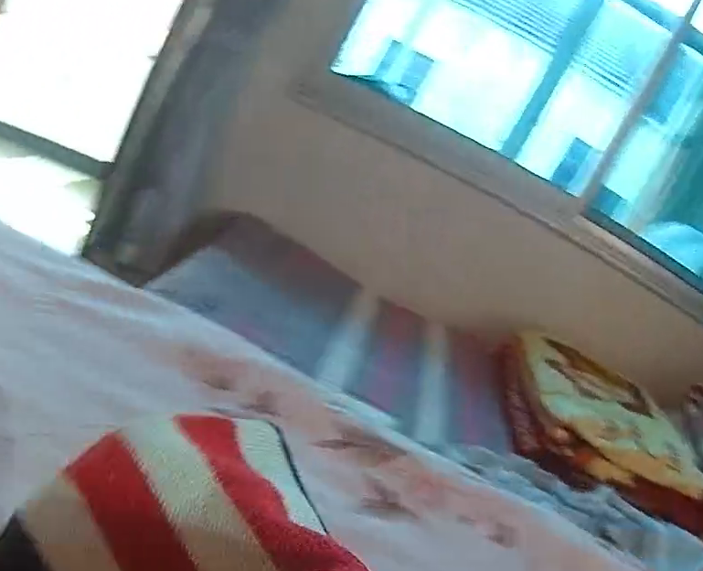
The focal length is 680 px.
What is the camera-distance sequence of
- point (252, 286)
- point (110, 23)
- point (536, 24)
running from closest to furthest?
point (252, 286), point (536, 24), point (110, 23)

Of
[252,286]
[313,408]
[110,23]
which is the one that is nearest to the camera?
[313,408]

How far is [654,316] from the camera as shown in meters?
1.847

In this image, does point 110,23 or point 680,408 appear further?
point 110,23

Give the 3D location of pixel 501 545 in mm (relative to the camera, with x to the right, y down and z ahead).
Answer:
(92, 156, 387)

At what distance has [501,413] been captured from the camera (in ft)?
4.760

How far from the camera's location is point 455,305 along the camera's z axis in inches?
73.59

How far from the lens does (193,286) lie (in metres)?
1.324

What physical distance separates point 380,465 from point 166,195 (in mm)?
1515

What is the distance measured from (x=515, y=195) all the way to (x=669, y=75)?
0.721 metres

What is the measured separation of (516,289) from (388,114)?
0.593 metres

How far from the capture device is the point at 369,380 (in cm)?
130.1

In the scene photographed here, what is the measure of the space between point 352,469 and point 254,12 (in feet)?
5.143

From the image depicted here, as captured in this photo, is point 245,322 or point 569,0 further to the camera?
point 569,0

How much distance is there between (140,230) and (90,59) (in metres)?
1.255

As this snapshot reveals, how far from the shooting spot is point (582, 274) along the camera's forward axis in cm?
184.2

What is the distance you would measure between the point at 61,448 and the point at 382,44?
1843 millimetres

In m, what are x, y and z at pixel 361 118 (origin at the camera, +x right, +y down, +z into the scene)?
(0.024, -0.459, 1.834)

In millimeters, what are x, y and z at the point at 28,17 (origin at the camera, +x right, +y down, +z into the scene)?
(-1330, -1195, 2505)

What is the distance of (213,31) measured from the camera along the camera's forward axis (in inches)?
65.69

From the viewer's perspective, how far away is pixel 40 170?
266.6 cm

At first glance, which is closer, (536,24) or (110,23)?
(536,24)

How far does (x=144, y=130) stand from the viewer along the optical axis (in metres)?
1.728
